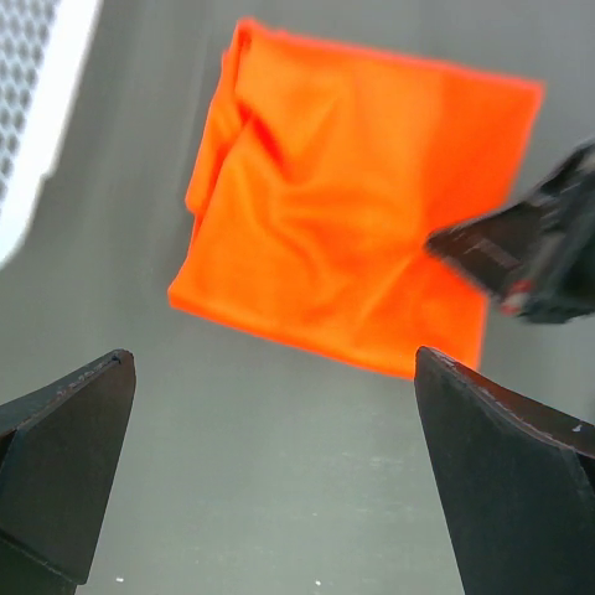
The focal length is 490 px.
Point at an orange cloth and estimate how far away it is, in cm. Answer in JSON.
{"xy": [343, 151], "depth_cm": 31.9}
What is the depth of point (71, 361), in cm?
31.7
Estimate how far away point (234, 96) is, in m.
0.323
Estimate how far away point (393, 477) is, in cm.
33.7
